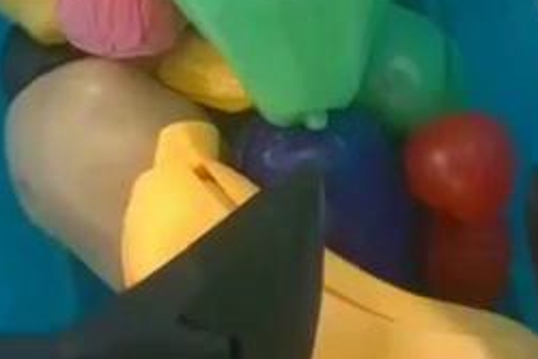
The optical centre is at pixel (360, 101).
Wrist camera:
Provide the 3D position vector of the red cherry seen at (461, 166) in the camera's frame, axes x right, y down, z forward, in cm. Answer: (2.3, 1.5, 15.1)
